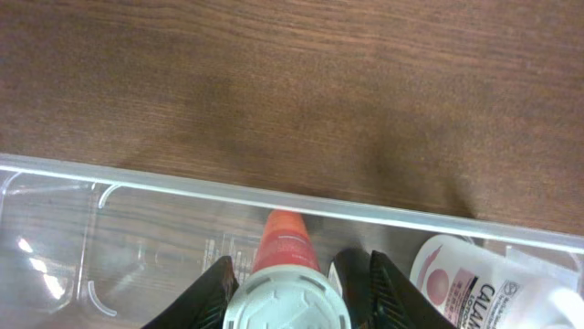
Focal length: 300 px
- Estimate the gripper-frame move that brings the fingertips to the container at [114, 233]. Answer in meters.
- You'd move 0.131 meters to the left, 0.068 meters down and 0.106 meters forward.
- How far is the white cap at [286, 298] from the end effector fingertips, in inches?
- About 0.9 inches.
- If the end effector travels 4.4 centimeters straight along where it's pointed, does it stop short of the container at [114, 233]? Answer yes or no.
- yes
